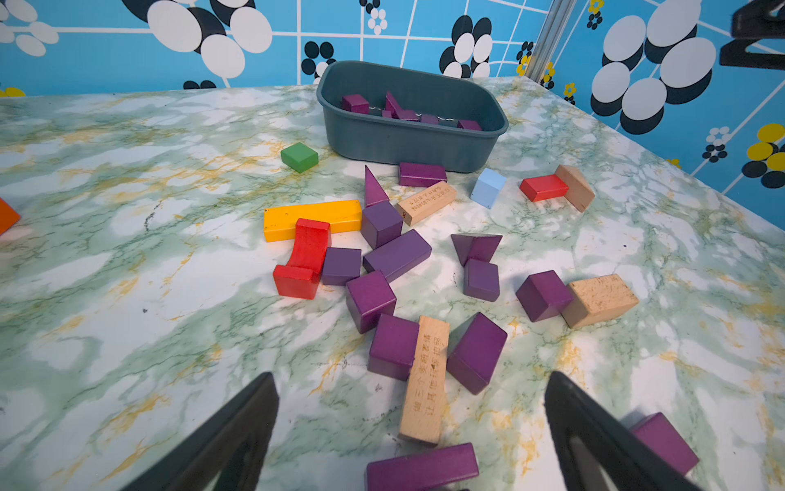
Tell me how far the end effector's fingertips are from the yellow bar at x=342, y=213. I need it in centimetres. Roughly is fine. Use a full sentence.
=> The gap between the jaw tips and the yellow bar at x=342, y=213 is about 20 centimetres.
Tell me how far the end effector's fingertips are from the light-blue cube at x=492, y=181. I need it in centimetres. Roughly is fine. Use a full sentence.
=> The gap between the jaw tips and the light-blue cube at x=492, y=181 is about 28 centimetres.
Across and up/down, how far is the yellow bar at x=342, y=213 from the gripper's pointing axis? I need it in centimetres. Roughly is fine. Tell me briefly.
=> Go 6 centimetres to the left and 2 centimetres down.
